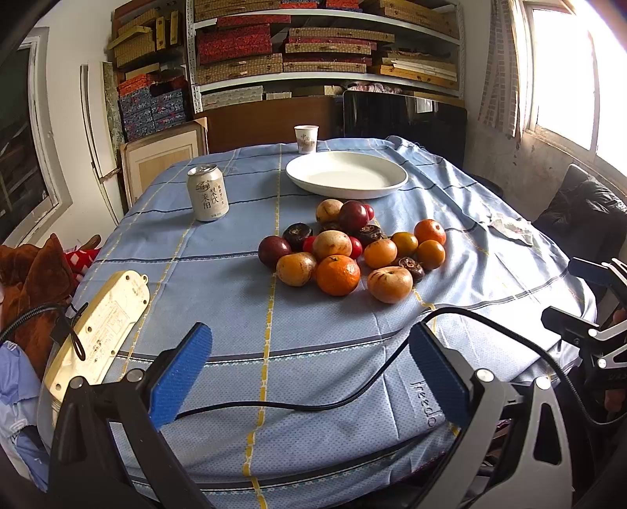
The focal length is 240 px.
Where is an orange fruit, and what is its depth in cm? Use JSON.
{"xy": [338, 273], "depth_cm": 24.1}
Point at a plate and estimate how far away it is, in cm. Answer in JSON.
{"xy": [353, 175], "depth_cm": 52.5}
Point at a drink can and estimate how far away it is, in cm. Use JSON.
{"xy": [205, 181], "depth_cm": 35.0}
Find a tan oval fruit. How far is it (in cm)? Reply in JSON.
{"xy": [390, 285], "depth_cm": 22.5}
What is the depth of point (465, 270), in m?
0.271
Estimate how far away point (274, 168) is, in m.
0.594
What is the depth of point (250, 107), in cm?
125.3
